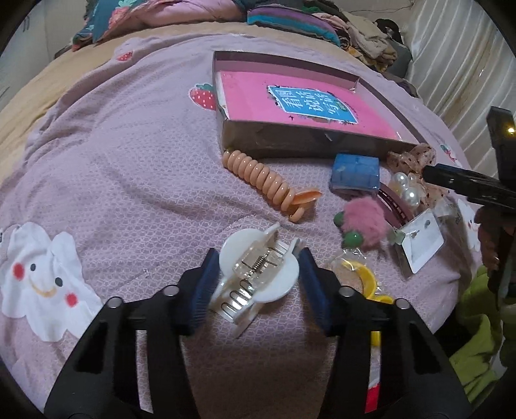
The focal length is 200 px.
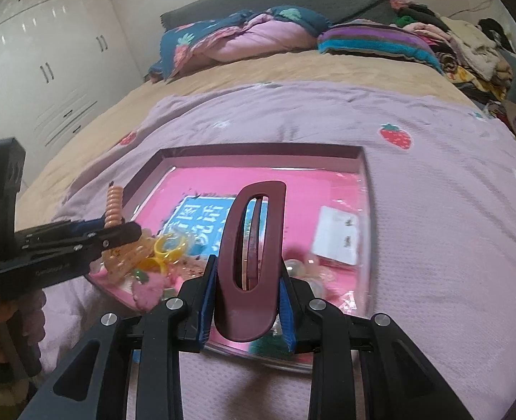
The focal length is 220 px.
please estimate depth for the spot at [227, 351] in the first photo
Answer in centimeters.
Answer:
9.0 cm.
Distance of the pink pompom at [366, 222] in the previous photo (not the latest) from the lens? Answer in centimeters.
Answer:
12.8 cm.
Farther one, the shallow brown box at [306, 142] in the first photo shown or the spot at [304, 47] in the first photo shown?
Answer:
The spot at [304, 47] in the first photo shown.
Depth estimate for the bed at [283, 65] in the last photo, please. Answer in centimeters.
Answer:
70.6 cm.
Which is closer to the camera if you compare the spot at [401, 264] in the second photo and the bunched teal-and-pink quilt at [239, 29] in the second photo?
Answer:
The spot at [401, 264] in the second photo.
